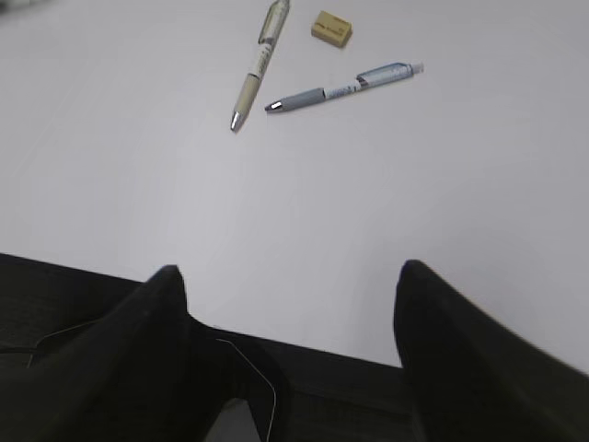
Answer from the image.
In a horizontally flipped copy of this photo, is the white pen at 269,39 to the right or left of the pale blue pen at 387,74? Return JSON.
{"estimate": "right"}
Turned upside down, would this picture show the yellow eraser block at 329,28 on the gripper's left? Return JSON.
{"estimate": "yes"}
To close up the packing gap between the gripper and the pale blue pen at 387,74, which direction should the pale blue pen at 387,74 be pushed, as seen from the camera, left or right? Return JSON.
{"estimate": "left"}
